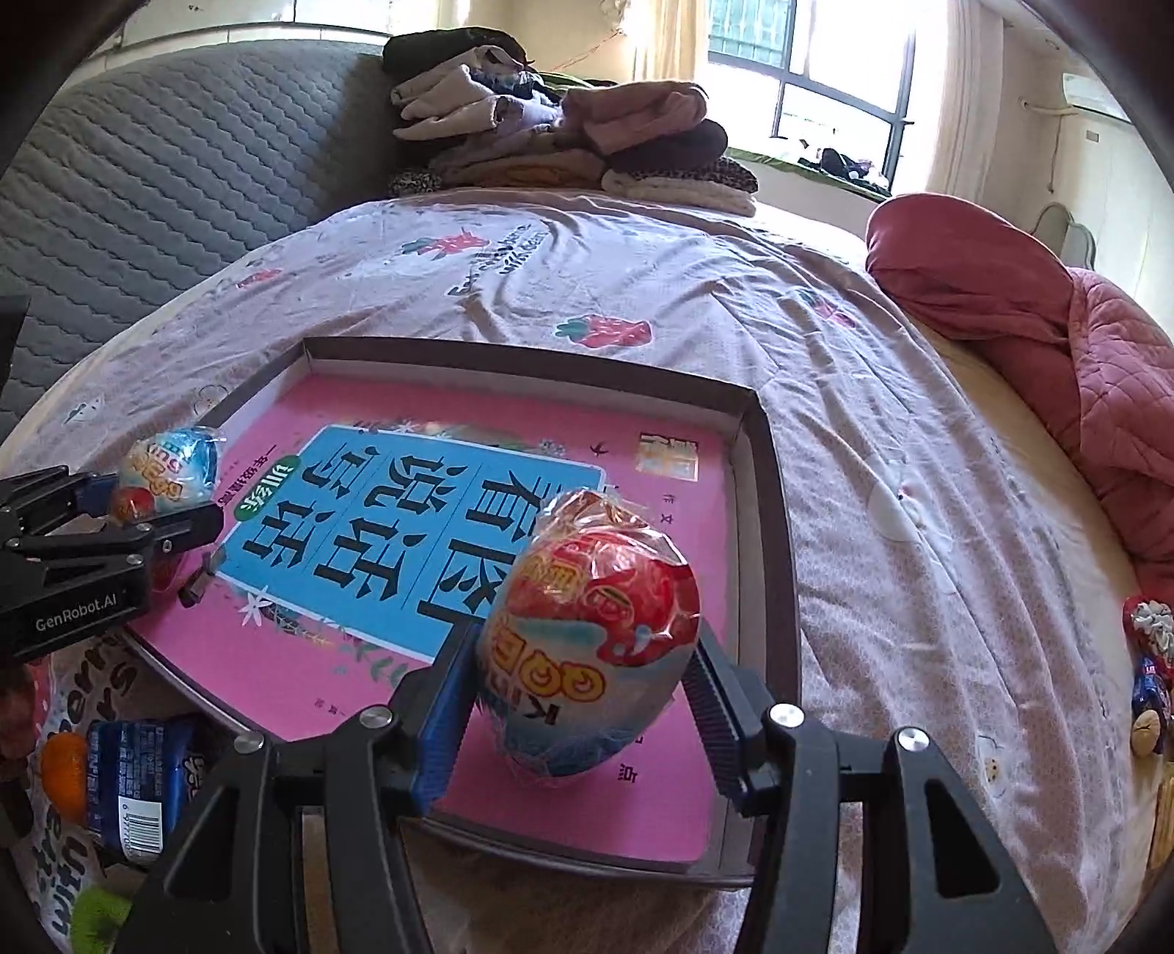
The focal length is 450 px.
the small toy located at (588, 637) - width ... 1.8 in
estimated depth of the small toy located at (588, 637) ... 3.4 in
